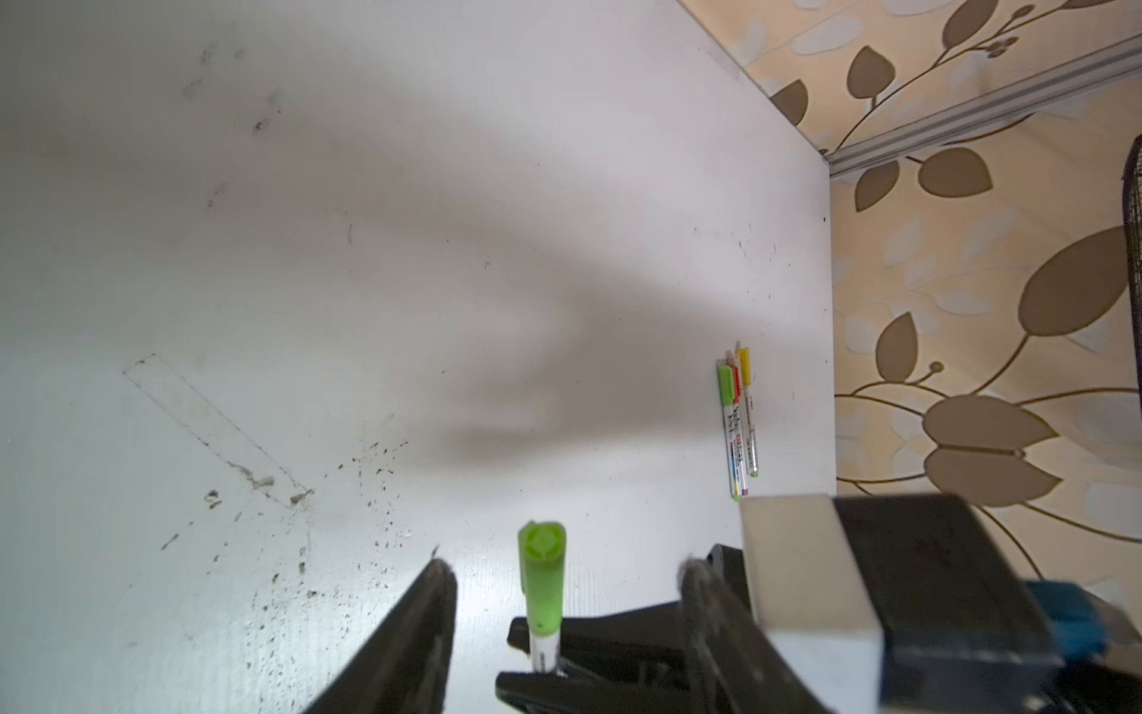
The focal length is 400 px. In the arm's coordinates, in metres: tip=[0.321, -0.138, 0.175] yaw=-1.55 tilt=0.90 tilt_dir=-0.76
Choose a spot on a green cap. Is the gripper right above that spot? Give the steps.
Green cap: pixel (543, 575)
Spot straight below the gripper: (374, 485)
Offset right in the image ≈ -0.002 m
Offset up in the image ≈ -0.001 m
Image right, in the arm's axes = (cos(yaw), sin(yaw)) = (cos(-1.55), sin(-1.55)) = (0.021, -1.000)
Image up, in the arm's axes = (-sin(yaw), cos(yaw)) = (1.000, 0.021)
Move = offset right × image right + offset up × image up = -0.002 × (0.021, -1.000) + (-0.001) × (1.000, 0.021) = (-0.001, 0.002) m
Target = tip + move = (0.321, -0.138) + (-0.001, 0.002) = (0.320, -0.136) m
Length of the move = √((-0.001)² + 0.002²) = 0.002 m
Lined up (within 0.02 m)? 0.002 < 0.02, so yes
